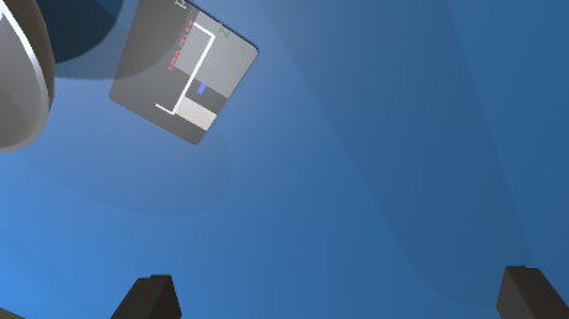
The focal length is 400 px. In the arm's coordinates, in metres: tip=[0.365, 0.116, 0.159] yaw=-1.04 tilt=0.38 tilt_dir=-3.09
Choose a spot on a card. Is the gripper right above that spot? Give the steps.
Card: at (178, 64)
Going straight down, the gripper lands at: (371, 84)
Gap right in the image ~ -0.096 m
Gap up in the image ~ 0.003 m
Image right, in the arm's axes = (cos(yaw), sin(yaw)) = (cos(-1.04), sin(-1.04)) = (0.506, -0.862)
Image up, in the arm's axes = (-sin(yaw), cos(yaw)) = (0.862, 0.506)
Move = gap right * image right + gap up * image up = -0.096 * (0.506, -0.862) + 0.003 * (0.862, 0.506) = (-0.046, 0.084) m
New position = tip + move = (0.365, 0.116) + (-0.046, 0.084) = (0.319, 0.200) m
Distance to move = sqrt((-0.046)**2 + 0.084**2) = 0.096 m
Lined up (within 0.02 m)? 0.096 >= 0.02, so no
